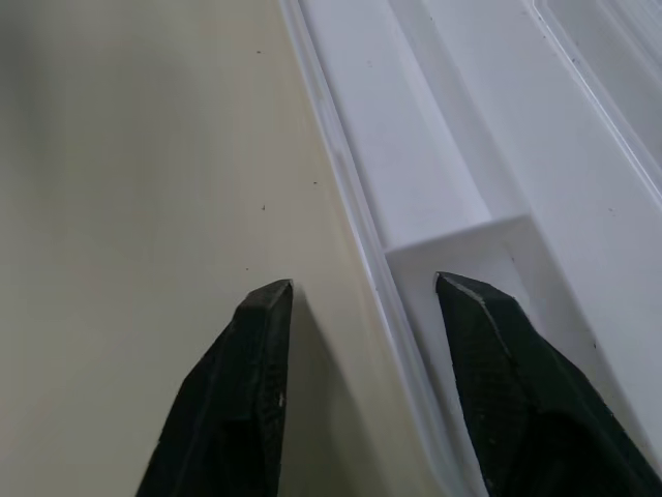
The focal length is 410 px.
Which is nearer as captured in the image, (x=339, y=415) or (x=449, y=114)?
(x=339, y=415)

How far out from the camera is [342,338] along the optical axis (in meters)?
0.099

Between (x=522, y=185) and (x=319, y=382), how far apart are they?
79 millimetres

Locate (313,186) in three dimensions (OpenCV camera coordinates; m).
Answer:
(-0.004, -0.019, 0.117)

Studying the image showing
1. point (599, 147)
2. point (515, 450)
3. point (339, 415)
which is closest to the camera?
point (515, 450)

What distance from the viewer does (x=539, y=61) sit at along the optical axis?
0.417 feet

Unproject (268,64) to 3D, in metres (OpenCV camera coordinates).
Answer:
(-0.019, -0.062, 0.134)

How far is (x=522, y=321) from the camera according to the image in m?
0.073

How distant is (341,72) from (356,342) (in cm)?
8.9

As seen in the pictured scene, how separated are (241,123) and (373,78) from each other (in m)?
0.047

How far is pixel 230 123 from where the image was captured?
12.5 cm

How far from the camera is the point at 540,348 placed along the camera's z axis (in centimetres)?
6.7

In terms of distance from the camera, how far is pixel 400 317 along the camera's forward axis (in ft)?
0.330

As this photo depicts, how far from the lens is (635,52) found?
0.123 m

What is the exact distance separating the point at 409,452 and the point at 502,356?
0.112 feet

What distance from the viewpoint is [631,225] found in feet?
0.355

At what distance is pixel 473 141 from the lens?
123 mm

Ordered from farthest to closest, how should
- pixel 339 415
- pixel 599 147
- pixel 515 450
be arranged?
pixel 599 147 → pixel 339 415 → pixel 515 450

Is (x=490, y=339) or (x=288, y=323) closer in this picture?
(x=490, y=339)

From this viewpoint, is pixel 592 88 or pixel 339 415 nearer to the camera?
pixel 339 415

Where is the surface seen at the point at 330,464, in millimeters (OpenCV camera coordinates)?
(1, 47, 89)

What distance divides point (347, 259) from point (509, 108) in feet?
0.232
